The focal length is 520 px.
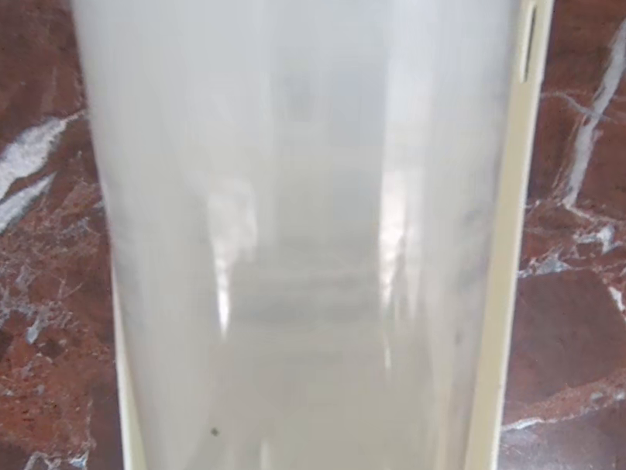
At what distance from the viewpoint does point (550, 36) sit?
0.165 metres

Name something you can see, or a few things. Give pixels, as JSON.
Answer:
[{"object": "translucent plastic wrap roll", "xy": [288, 210]}, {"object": "box wall", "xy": [498, 323]}]

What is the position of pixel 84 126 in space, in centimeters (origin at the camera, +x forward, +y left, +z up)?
(17.0, 7.4, 3.2)

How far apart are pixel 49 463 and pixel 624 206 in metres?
0.218

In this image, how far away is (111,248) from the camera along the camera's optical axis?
0.175 metres

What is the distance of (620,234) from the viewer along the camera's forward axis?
172 millimetres

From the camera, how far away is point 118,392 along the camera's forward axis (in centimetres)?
18.1

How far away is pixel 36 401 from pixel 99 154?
8.7 centimetres

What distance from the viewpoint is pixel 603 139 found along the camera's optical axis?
169 mm

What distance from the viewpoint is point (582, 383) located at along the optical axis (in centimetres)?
17.9

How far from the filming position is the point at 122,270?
17.4 centimetres

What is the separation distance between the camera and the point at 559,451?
182 mm

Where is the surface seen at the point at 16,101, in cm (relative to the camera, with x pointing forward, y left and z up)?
(17.0, 9.5, 3.9)
